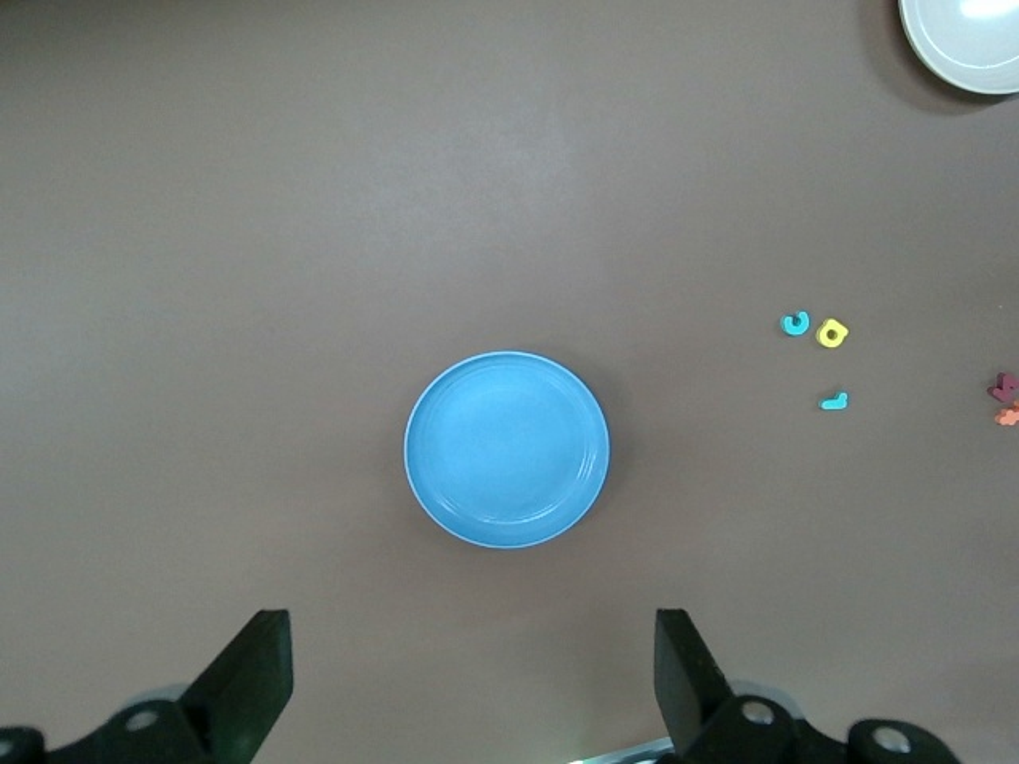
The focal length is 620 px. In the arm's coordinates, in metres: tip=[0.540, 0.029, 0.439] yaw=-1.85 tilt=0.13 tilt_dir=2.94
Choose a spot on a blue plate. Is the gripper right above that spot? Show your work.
Blue plate: at (507, 433)
Where the gripper would land: (498, 357)
Error right in the image ≈ 0.007 m
Error up in the image ≈ -0.079 m
Image right, in the arm's axes = (cos(yaw), sin(yaw)) = (cos(-1.85), sin(-1.85)) = (-0.276, -0.961)
Image up, in the arm's axes = (-sin(yaw), cos(yaw)) = (0.961, -0.276)
Move = error right × image right + error up × image up = 0.007 × (-0.276, -0.961) + (-0.079) × (0.961, -0.276) = (-0.078, 0.015) m
Target = tip + move = (0.540, 0.029) + (-0.078, 0.015) = (0.462, 0.044) m
Distance to move = √((-0.078)² + 0.015²) = 0.079 m
Lined up (within 0.02 m)? 0.079 ≥ 0.02, so no
